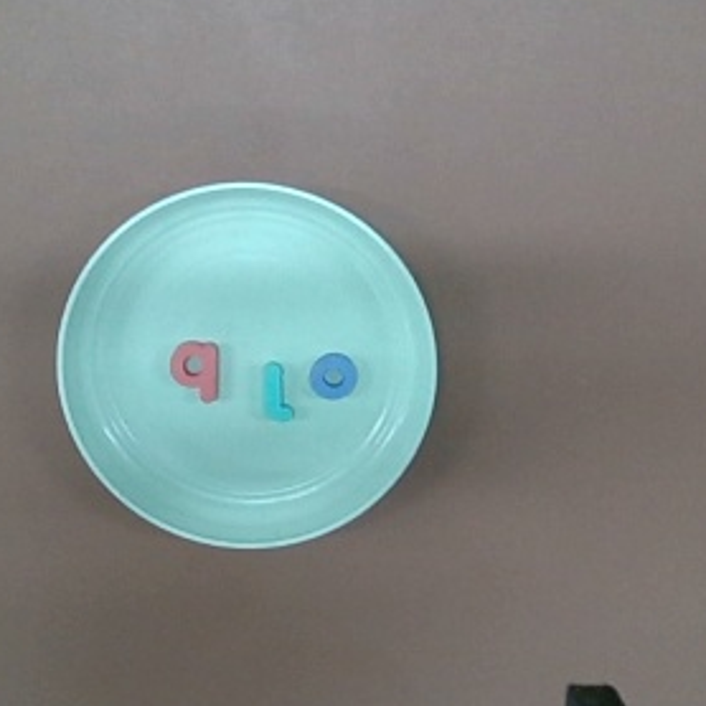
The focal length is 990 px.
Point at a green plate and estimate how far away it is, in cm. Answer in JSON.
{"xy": [267, 275], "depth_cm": 52.1}
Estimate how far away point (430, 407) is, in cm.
51.7
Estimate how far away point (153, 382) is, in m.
0.530
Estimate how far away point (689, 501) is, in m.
0.567
